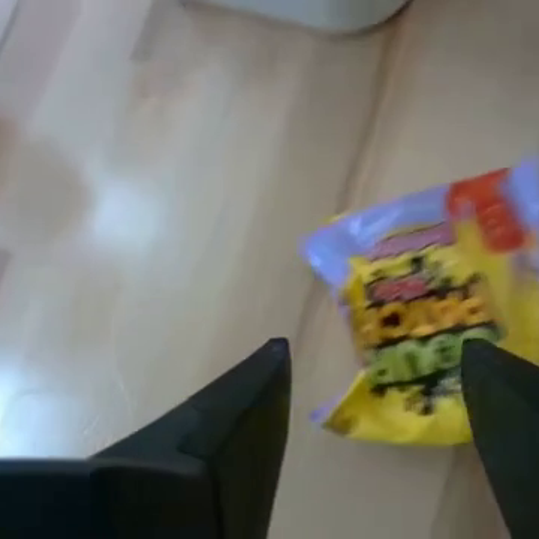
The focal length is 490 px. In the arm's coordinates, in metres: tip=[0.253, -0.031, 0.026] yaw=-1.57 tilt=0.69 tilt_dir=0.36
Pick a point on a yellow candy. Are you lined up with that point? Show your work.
Yellow candy: pixel (440, 306)
Going straight down, the gripper lands at: (394, 367)
Error right in the image ≈ 0.014 m
Error up in the image ≈ 0.015 m
Image right, in the arm's axes = (cos(yaw), sin(yaw)) = (cos(-1.57), sin(-1.57)) = (0.001, -1.000)
Image up, in the arm's axes = (-sin(yaw), cos(yaw)) = (1.000, 0.001)
Move = error right * image right + error up * image up = 0.014 * (0.001, -1.000) + 0.015 * (1.000, 0.001) = (0.015, -0.014) m
Target = tip + move = (0.253, -0.031) + (0.015, -0.014) = (0.268, -0.045) m
Distance to move = sqrt(0.015^2 + (-0.014)^2) = 0.021 m
Lined up (within 0.02 m)? 0.021 >= 0.02, so no
